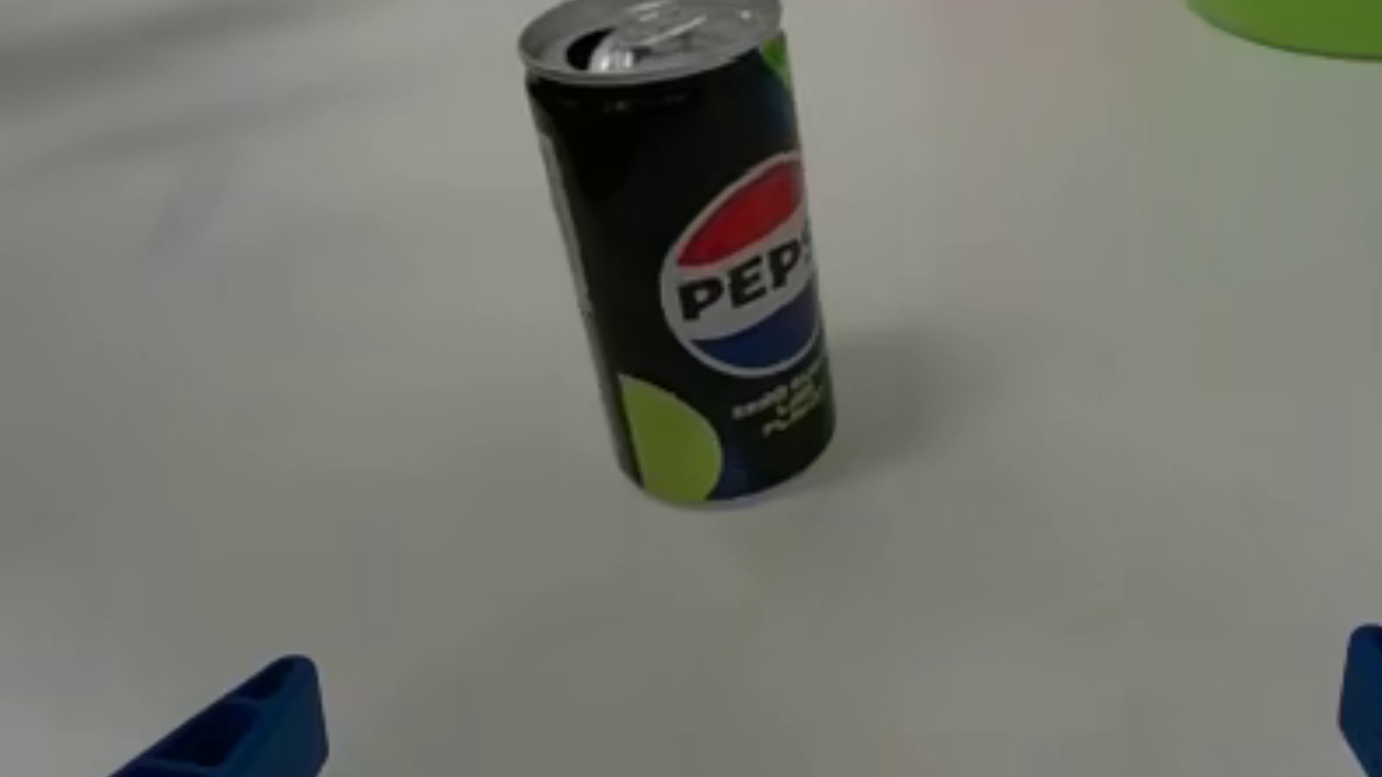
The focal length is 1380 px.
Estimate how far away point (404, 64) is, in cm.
56.6
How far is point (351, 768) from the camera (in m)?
0.251
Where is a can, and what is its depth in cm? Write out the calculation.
Position in the image: (673, 148)
Edges: (572, 257), (807, 223)
Size in pixels = √((807 - 572)² + (257 - 223)²) = 237 px
Physical size ≈ 4.8 cm
Distance = focal length × physical size / size in pixels = 1380 × 4.8 / 237 = 27.9 cm
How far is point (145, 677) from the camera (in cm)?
27.7
